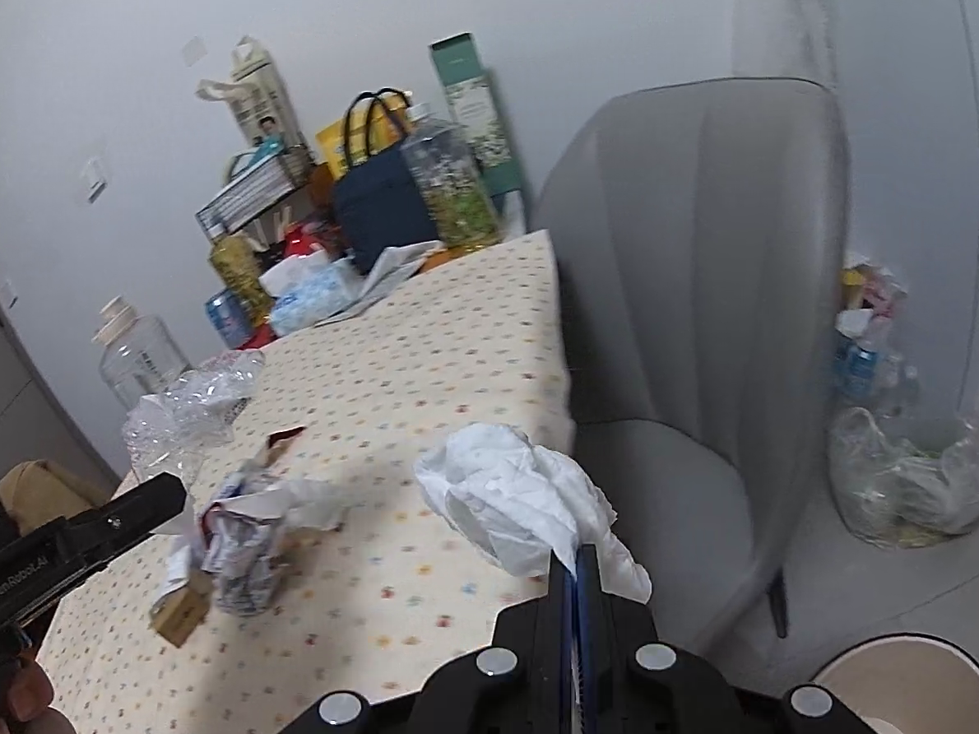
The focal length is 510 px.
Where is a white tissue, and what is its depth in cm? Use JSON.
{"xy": [512, 495], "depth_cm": 12.9}
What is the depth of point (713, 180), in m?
0.48
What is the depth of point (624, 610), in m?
0.10
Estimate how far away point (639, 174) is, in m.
0.56
